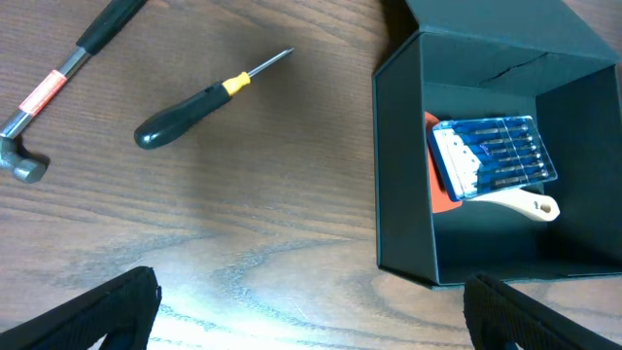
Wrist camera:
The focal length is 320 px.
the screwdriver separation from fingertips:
7.5 inches
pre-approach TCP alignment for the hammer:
left 8.3 inches, up 0.2 inches
